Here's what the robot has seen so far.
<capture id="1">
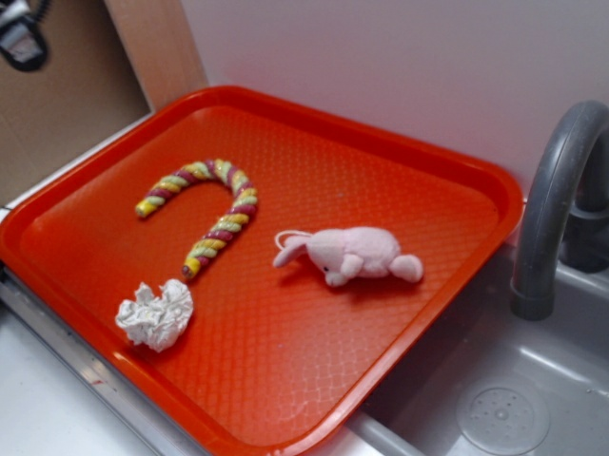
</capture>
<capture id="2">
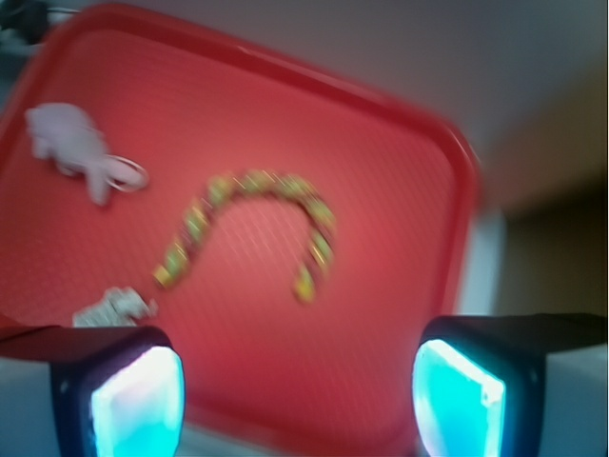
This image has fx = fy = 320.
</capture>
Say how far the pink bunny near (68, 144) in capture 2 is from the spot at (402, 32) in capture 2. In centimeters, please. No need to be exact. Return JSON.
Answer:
{"result_cm": 32}
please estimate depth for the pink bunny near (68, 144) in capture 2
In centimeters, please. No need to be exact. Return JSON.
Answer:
{"result_cm": 27}
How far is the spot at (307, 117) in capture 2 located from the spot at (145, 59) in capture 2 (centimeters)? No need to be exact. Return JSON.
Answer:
{"result_cm": 18}
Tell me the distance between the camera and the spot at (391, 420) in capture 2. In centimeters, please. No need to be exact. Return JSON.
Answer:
{"result_cm": 27}
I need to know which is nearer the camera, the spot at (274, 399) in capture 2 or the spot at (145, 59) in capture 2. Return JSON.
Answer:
{"result": "spot at (274, 399) in capture 2"}
